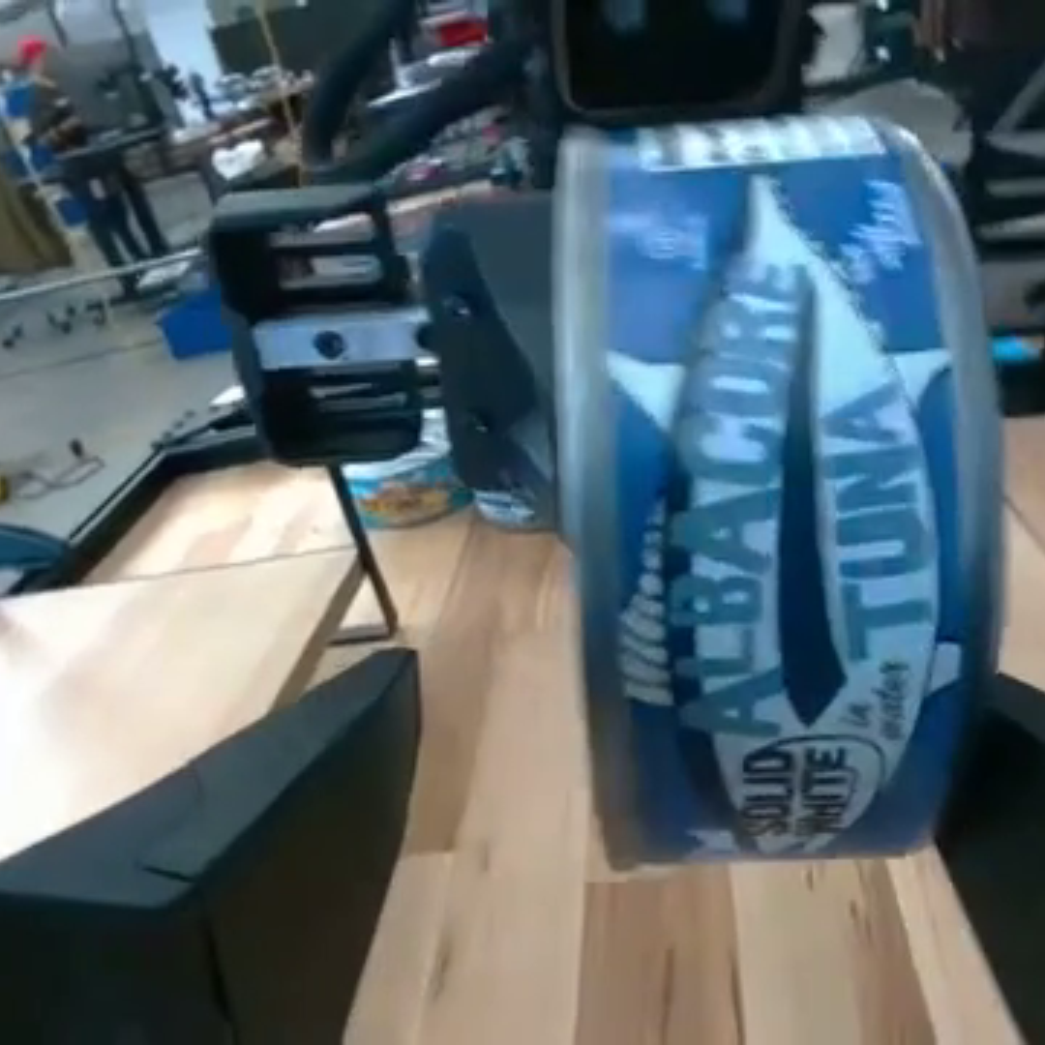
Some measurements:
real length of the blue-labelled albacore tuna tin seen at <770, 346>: 6 cm.
